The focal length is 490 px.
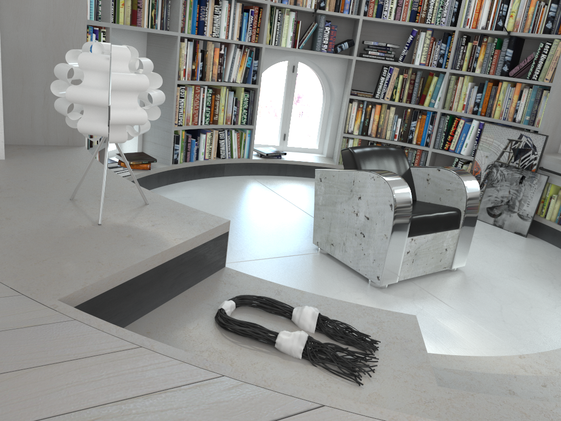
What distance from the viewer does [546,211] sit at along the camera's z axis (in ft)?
13.7

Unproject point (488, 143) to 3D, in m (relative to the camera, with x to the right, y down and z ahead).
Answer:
(1.92, -0.48, 4.46)

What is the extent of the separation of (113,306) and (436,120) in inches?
164

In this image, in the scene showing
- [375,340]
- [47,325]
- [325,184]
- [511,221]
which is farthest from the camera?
[511,221]

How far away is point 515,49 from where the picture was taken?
4343 millimetres

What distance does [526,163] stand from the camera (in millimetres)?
4211

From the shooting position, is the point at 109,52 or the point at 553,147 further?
the point at 553,147

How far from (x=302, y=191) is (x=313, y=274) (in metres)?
1.78

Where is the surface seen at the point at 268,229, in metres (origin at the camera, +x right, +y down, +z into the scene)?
(-0.09, 0.24, 3.55)

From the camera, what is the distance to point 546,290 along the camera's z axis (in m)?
3.14

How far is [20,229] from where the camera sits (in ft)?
4.47

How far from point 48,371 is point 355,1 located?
456 centimetres

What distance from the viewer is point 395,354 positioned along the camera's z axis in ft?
4.33

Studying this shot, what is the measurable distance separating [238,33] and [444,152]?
2.29 metres

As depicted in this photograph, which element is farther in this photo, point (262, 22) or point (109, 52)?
point (262, 22)

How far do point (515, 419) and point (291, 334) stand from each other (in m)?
0.56

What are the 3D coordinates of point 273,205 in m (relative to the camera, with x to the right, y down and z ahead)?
(-0.06, 0.08, 4.10)

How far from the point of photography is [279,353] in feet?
4.12

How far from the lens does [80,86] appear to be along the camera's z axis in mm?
1360

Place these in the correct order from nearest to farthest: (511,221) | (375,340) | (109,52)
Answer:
1. (375,340)
2. (109,52)
3. (511,221)

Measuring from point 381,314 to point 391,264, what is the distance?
52.1 inches

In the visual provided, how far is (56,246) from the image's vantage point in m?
1.29

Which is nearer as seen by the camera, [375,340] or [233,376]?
[233,376]
